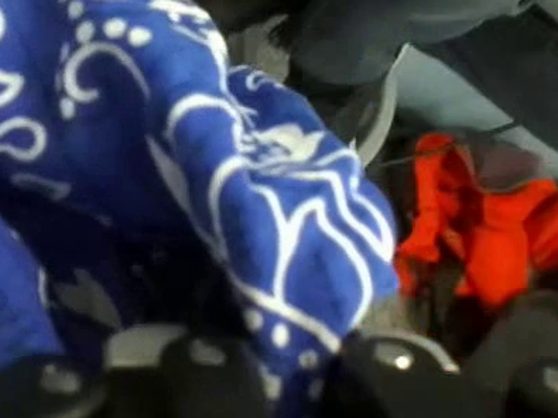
Operator: Could you estimate how far pixel (98,124) is from the camera?
A. 10.0 centimetres B. 6.8 centimetres C. 21.4 centimetres D. 14.6 centimetres
Robot: D
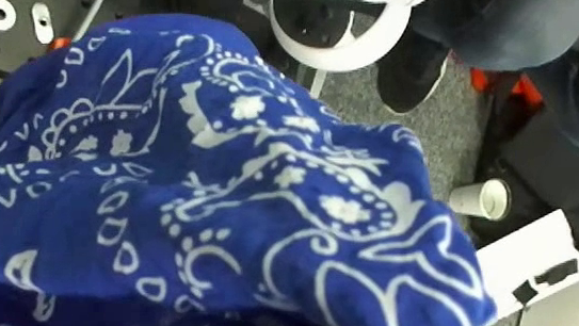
Operator: Could you estimate how far pixel (528,318) is from the camera?
A. 124.5 centimetres B. 319.1 centimetres C. 510.9 centimetres D. 199.4 centimetres
Robot: D
